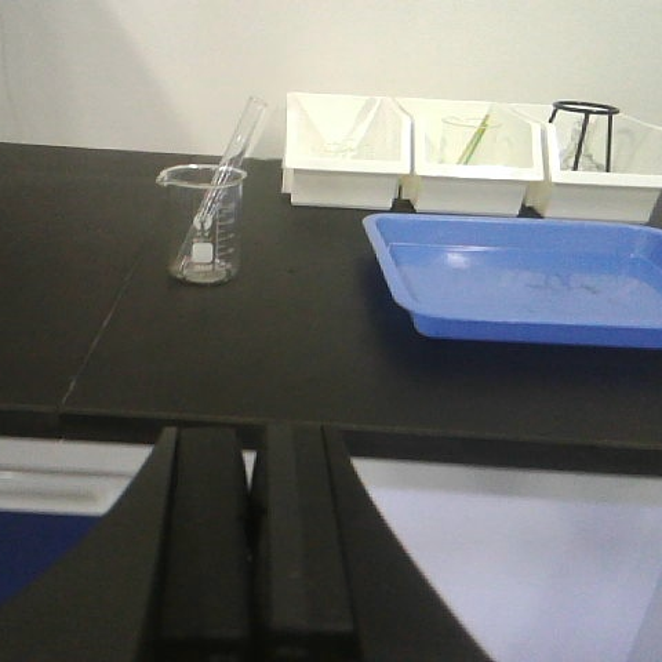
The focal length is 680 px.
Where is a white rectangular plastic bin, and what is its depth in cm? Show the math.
Position in the image: (355, 171)
Edge pixels: (285, 147), (409, 155)
Size in the image = sqrt((409 - 285)^2 + (155 - 147)^2) = 124 px
Physical size: about 15.1 cm
Depth = focal length * physical size / size in the image = 680 * 15.1 / 124 = 82.8 cm
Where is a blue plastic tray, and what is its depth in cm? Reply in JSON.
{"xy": [475, 276], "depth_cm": 67.1}
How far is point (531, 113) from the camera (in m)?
0.984
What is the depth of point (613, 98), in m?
1.041
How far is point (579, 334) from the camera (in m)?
0.529
